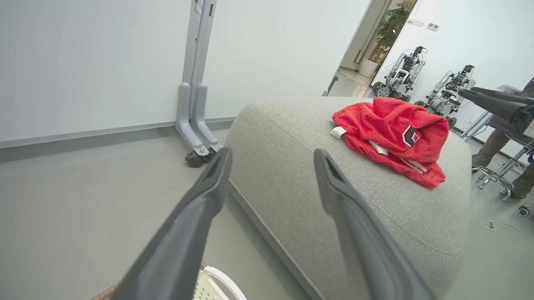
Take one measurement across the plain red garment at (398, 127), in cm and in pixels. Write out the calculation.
True size ≈ 12.8 cm
Opposite edges: (381, 163), (411, 103)
Size in the image = √((411 - 381)² + (163 - 103)²) = 67 px
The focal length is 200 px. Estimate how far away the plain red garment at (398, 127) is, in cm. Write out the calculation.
Distance from the camera = focal length · true size / size in the image = 200 · 12.8 / 67 = 38.2 cm
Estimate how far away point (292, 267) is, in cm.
44.7
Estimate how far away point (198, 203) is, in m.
0.072
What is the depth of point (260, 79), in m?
0.942
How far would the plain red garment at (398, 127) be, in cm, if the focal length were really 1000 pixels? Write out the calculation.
Distance from the camera = focal length · true size / size in the image = 1000 · 12.8 / 67 = 191.0 cm
